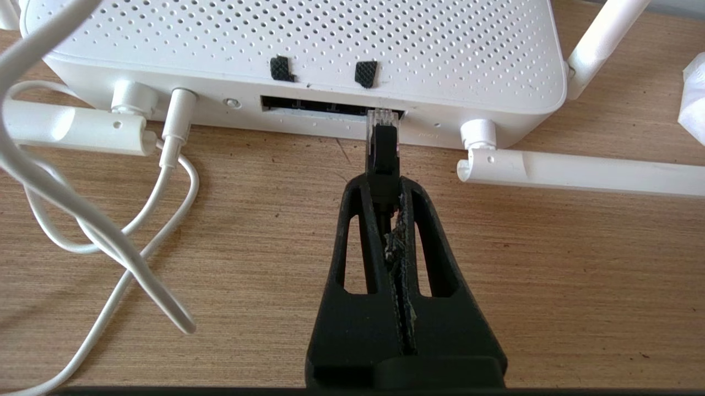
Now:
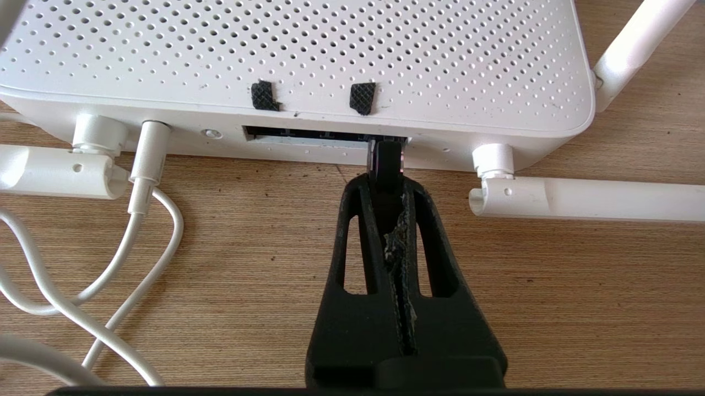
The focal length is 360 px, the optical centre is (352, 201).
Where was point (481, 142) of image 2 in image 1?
[467, 118]
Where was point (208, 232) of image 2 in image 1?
[220, 190]
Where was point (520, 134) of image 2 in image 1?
[502, 110]
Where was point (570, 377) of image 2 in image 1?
[543, 329]
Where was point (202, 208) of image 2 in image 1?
[215, 169]
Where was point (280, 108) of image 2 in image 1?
[294, 79]
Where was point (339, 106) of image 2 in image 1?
[345, 80]
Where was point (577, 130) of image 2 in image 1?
[551, 108]
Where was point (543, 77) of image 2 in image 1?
[522, 63]
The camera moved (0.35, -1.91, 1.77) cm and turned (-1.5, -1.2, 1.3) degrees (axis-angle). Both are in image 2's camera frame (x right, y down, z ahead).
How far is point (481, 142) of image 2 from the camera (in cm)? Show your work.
Same point in image 1: (467, 118)
Lens distortion: small
Corrected for the turn = (467, 118) rotated by (1.5, 1.2, -1.3) degrees = (474, 105)
Disparity in y = 105 - 142 = -37 px
Pixels from centre = 105 - 201 = -96 px
Depth = (focal length × move down - pixels from centre × move ahead) / disparity = (360 × (-1.91) - (-96) × 1.77) / (-37) = (-687.6 - (-169.92)) / (-37) = -517.68 / (-37) = 14.0 cm
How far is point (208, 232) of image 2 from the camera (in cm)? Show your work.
Same point in image 1: (220, 190)
Lens distortion: small
Corrected for the turn = (220, 190) rotated by (1.5, 1.2, -1.3) degrees = (228, 184)
Disparity in y = 184 - 232 = -48 px
Pixels from centre = 184 - 201 = -17 px
Depth = (focal length × move down - pixels from centre × move ahead) / disparity = (360 × (-1.91) - (-17) × 1.77) / (-48) = (-687.6 - (-30.09)) / (-48) = -657.51 / (-48) = 13.7 cm
